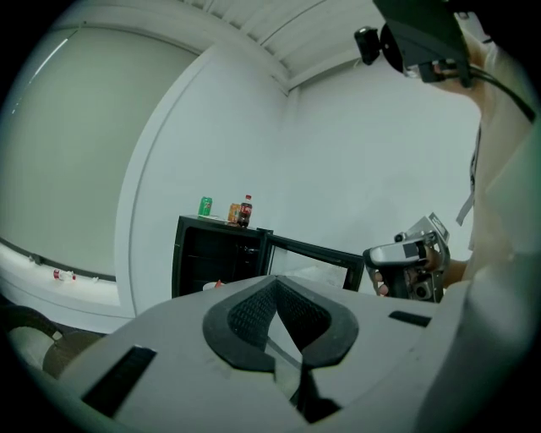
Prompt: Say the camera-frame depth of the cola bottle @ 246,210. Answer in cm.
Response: Depth: 61.5 cm.

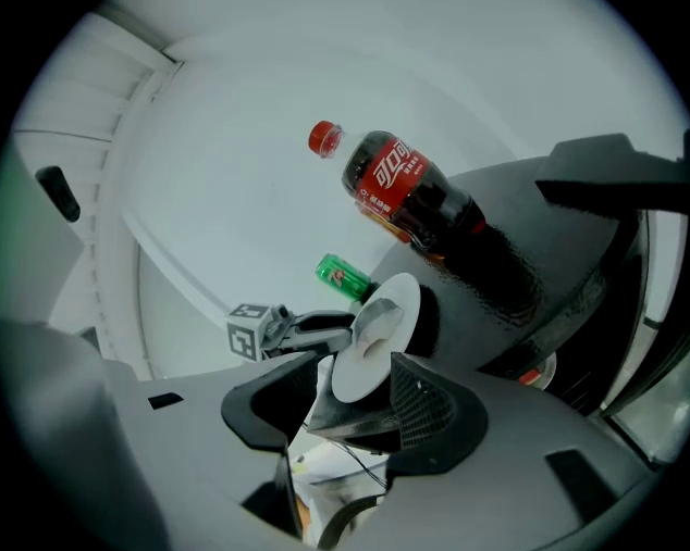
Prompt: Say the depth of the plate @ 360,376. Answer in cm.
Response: Depth: 15.1 cm.

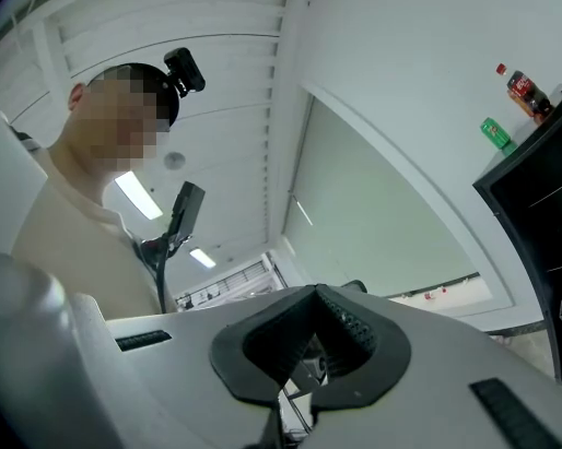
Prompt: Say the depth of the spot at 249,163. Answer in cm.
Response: Depth: 233.0 cm.

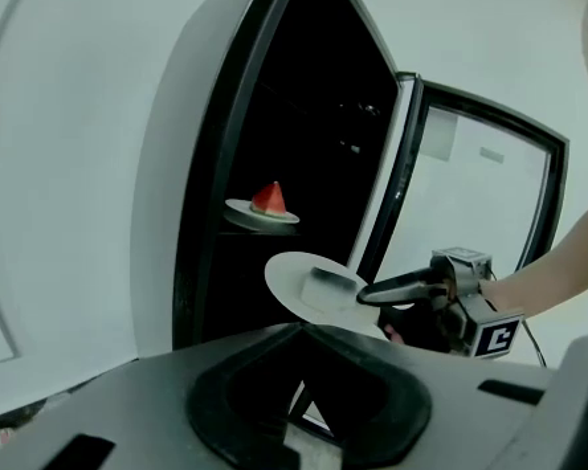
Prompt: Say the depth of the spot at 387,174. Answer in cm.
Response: Depth: 38.8 cm.

